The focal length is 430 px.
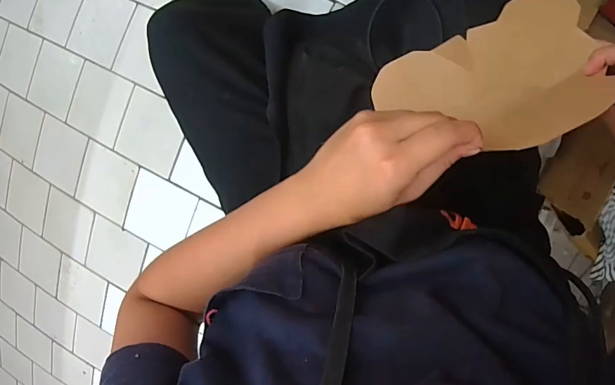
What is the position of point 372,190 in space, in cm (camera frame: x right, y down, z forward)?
(4.0, -0.1, 26.2)

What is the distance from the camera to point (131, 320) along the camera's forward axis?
345mm

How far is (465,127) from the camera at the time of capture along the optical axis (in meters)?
0.25

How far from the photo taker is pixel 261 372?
228mm

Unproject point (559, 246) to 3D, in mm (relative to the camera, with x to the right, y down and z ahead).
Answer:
(695, 148, 1054)

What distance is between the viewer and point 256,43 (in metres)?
0.58

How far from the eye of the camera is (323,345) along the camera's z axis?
0.753 feet

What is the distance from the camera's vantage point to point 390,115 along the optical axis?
26.4 cm

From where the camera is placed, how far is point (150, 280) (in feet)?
1.21

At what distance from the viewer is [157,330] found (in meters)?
0.32

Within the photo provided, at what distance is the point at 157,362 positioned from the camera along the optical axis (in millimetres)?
260
